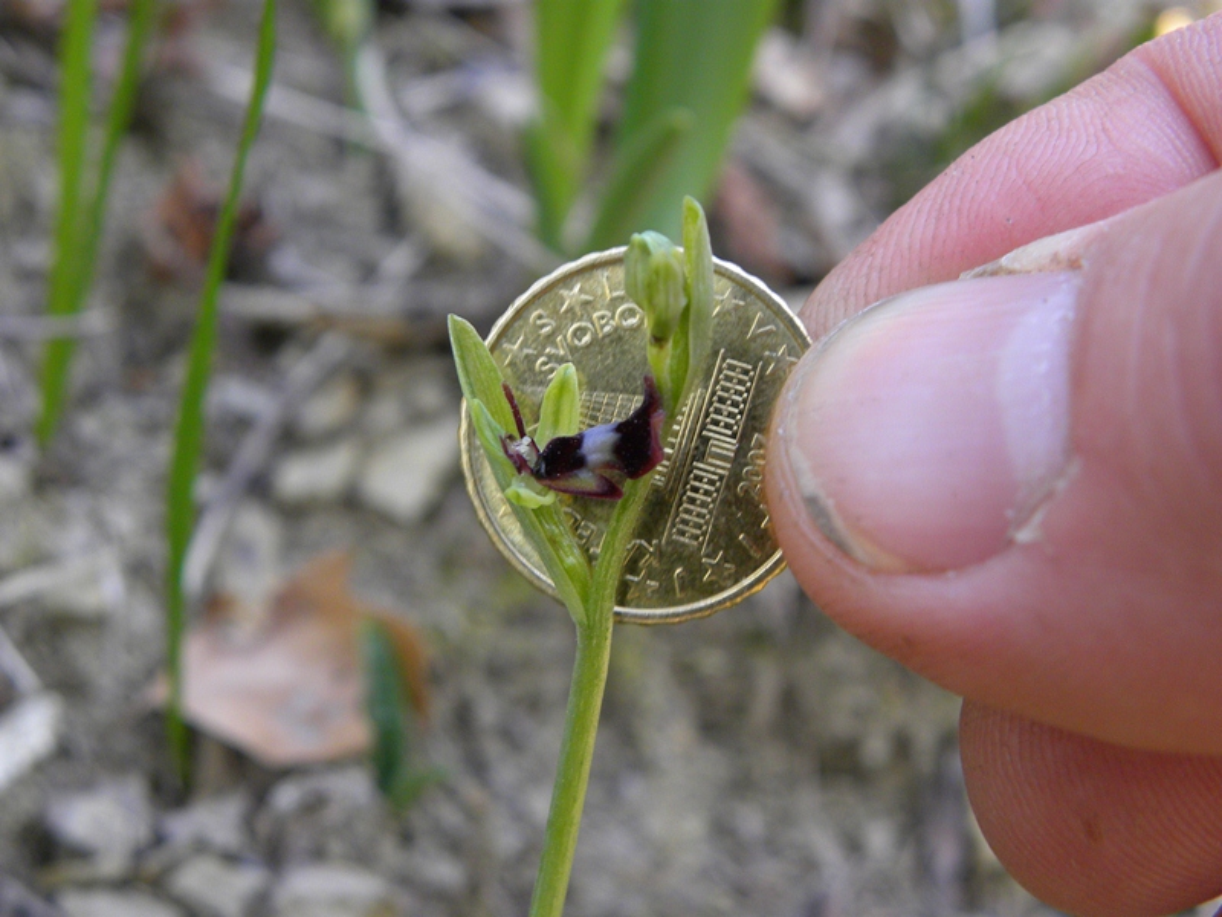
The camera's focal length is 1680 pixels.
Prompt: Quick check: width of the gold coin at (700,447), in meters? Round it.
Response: approximately 0.02 meters

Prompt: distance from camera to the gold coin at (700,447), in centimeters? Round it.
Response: approximately 9 centimeters

